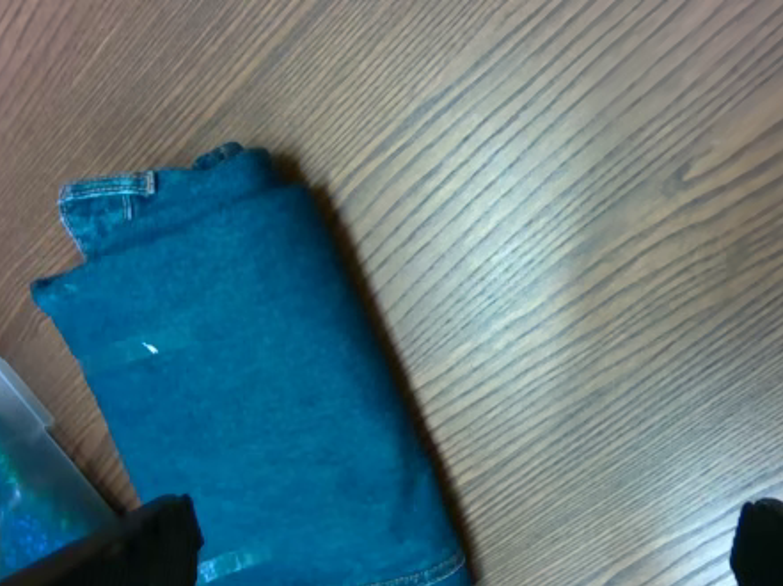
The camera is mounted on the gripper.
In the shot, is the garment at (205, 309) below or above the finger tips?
Above
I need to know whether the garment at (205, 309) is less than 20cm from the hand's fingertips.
No
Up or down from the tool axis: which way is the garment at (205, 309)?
Down
